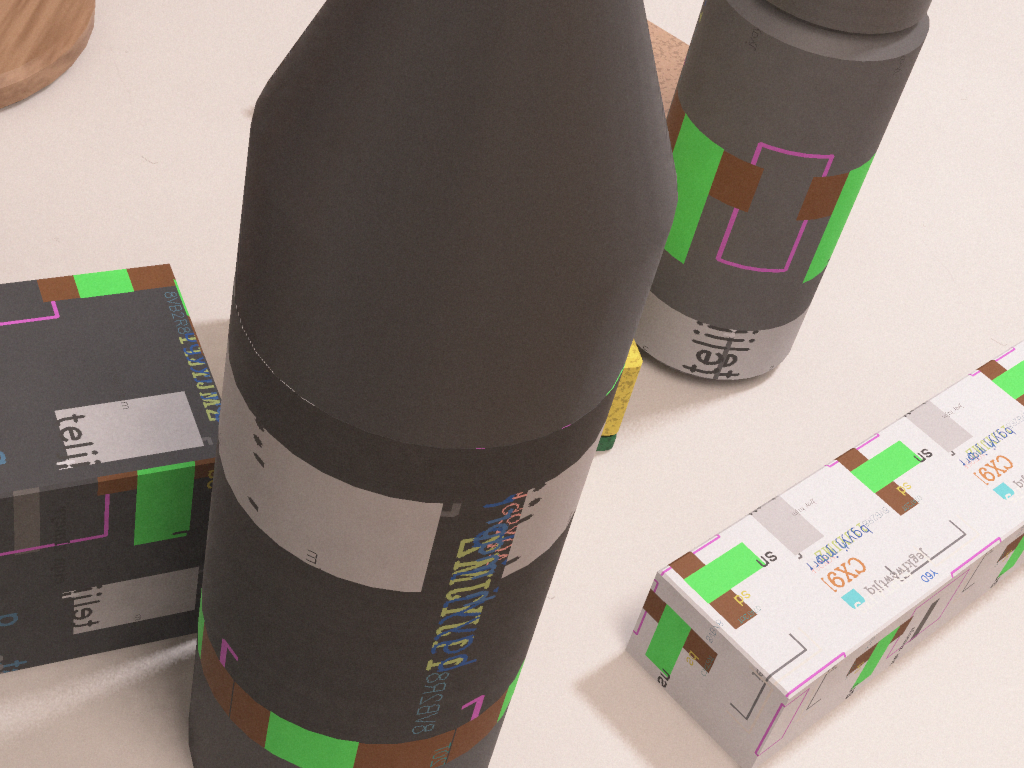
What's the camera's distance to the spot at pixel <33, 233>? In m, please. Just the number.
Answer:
0.532
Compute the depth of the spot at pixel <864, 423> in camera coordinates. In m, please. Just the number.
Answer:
0.545
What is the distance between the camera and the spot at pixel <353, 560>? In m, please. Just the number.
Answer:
0.321
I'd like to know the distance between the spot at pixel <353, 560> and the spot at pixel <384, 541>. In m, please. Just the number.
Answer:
0.009
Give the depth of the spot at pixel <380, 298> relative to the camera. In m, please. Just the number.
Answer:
0.275
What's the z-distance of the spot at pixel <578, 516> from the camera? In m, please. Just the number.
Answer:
0.494
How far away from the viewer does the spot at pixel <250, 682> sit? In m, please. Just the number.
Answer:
0.364
